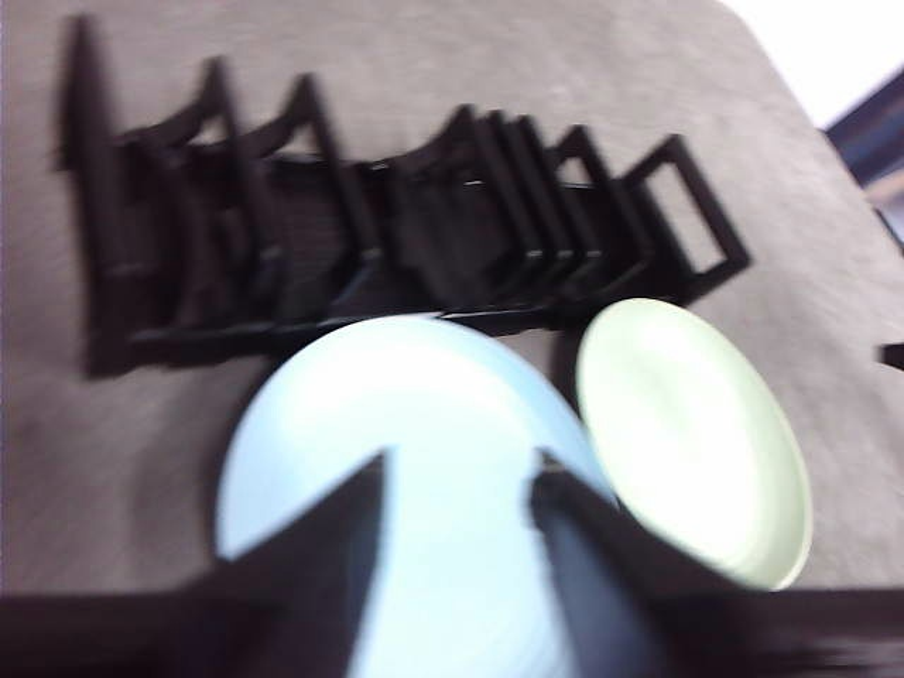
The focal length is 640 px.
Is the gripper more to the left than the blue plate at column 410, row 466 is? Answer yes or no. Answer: no
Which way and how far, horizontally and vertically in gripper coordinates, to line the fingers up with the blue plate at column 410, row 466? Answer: left: 2.6 centimeters, down: 9.9 centimeters
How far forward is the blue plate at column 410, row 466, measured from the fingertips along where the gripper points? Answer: approximately 16.2 centimeters
